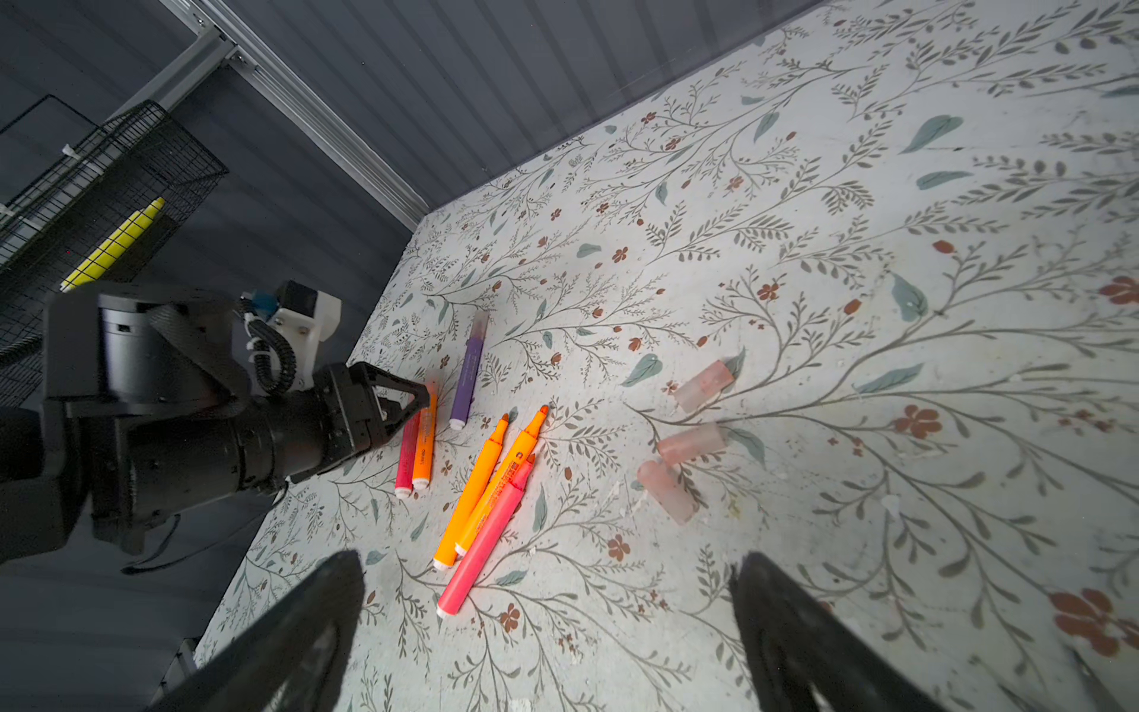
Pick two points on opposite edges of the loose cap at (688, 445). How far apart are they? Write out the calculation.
Physical size: about 3.8 cm
Opposite edges: (660, 456), (723, 432)
Apparent size = sqrt((723 - 660)^2 + (456 - 432)^2) = 67 px
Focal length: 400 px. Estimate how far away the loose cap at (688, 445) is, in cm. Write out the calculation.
Depth = focal length * physical size / apparent size = 400 * 3.8 / 67 = 22.7 cm
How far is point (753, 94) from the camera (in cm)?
36.7
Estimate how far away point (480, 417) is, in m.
0.381
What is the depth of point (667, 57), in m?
0.481
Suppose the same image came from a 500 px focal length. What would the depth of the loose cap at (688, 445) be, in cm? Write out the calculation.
Depth = focal length * physical size / apparent size = 500 * 3.8 / 67 = 28.4 cm
